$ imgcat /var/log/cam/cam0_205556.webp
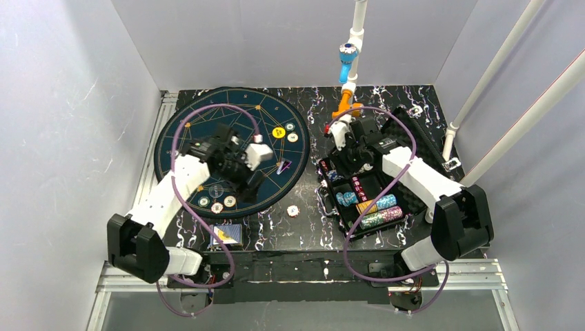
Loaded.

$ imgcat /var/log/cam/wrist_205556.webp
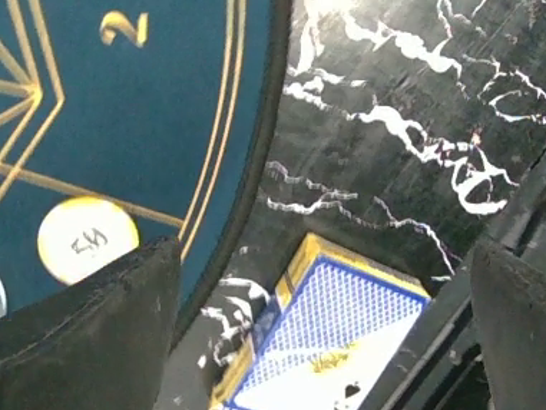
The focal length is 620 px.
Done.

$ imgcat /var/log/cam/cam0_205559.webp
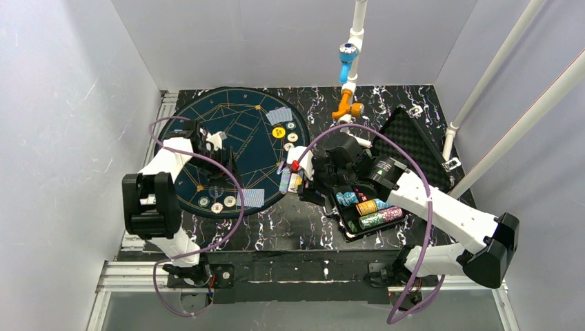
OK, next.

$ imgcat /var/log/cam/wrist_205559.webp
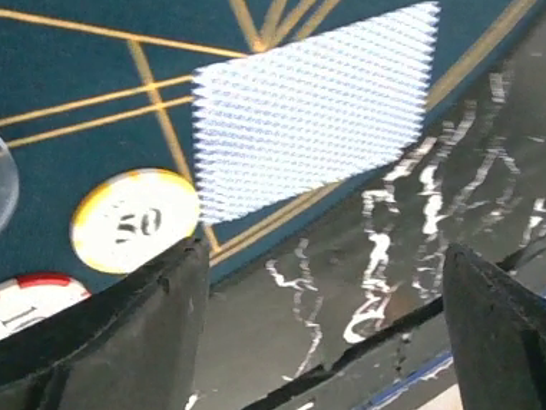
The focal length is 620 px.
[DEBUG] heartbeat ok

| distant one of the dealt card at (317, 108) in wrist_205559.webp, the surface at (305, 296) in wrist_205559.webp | surface at (305, 296) in wrist_205559.webp |
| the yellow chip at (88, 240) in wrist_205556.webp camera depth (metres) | 0.27 |
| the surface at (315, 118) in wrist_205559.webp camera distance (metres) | 0.21 |
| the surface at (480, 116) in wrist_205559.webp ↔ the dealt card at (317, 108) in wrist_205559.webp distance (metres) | 0.10 |
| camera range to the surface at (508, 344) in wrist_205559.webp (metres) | 0.09 |
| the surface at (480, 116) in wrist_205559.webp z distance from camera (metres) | 0.28 |
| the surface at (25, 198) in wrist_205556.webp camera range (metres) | 0.26 |
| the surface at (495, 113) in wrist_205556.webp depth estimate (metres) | 0.28 |
